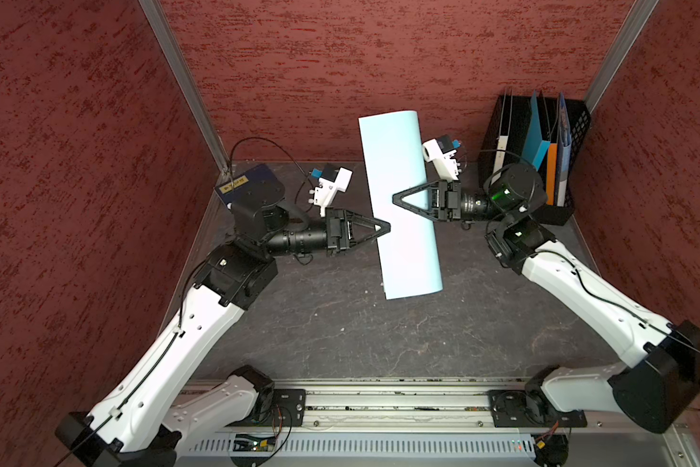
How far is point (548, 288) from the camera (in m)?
0.52
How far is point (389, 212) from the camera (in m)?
0.56
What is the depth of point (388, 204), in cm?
55.4
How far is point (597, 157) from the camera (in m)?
1.04
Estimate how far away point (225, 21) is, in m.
0.88
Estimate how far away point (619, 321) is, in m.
0.44
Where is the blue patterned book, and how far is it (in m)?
(563, 136), 0.924 m
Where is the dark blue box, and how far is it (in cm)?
(257, 188), 46.8 cm
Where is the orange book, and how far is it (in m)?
(553, 148), 0.885 m
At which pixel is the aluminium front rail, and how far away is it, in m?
(340, 420), 0.743 m
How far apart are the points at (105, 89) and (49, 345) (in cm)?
49.6
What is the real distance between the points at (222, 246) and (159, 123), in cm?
59.1
